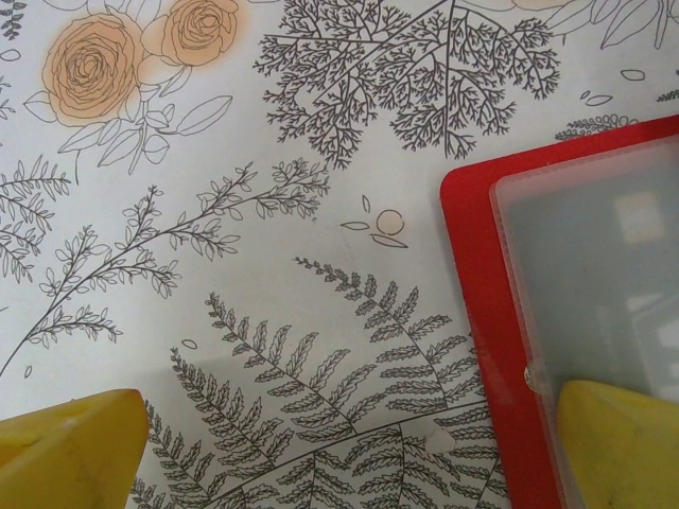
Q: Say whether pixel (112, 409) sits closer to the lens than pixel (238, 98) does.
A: yes
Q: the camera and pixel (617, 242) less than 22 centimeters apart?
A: yes
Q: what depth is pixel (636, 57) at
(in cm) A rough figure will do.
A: 10 centimeters
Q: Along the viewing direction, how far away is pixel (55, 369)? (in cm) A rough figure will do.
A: 13 centimeters
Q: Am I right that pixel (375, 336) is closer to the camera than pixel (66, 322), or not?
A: yes
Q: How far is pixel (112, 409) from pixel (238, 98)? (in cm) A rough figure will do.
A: 9 centimeters
